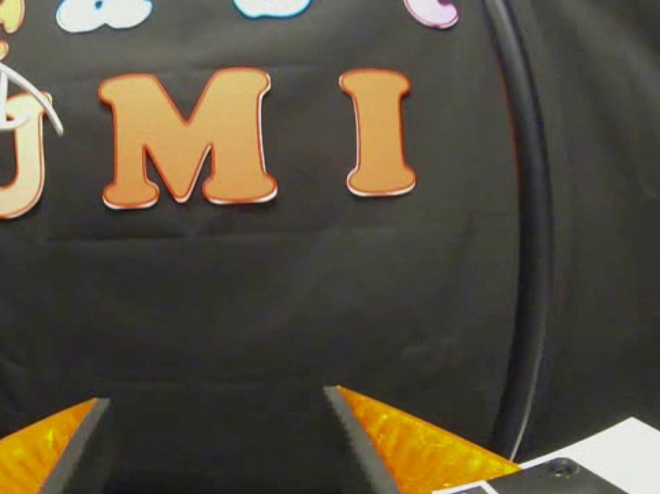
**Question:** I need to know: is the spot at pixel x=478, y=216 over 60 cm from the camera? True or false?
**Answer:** True

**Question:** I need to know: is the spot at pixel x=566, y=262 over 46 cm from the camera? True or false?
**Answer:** True

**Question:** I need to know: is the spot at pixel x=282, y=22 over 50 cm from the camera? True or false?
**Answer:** True

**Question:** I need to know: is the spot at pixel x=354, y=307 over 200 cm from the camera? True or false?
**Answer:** False

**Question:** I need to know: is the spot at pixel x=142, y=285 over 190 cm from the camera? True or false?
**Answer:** False

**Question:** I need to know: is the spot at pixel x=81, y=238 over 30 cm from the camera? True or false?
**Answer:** True

